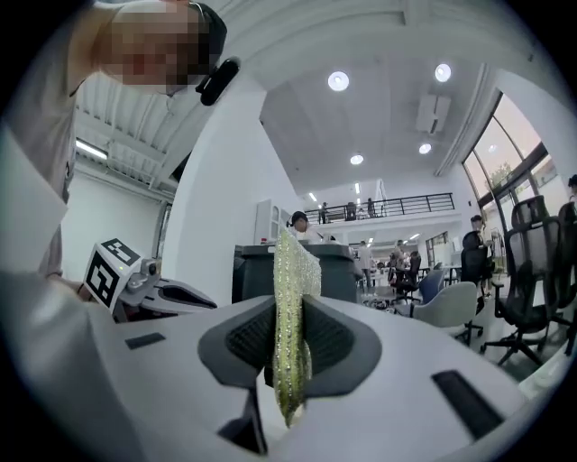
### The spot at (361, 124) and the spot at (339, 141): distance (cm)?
102.4

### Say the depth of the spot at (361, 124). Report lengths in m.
3.609

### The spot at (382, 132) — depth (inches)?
145.7

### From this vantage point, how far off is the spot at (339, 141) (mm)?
4410

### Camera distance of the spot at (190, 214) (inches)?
15.8

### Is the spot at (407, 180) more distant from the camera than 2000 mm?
Yes

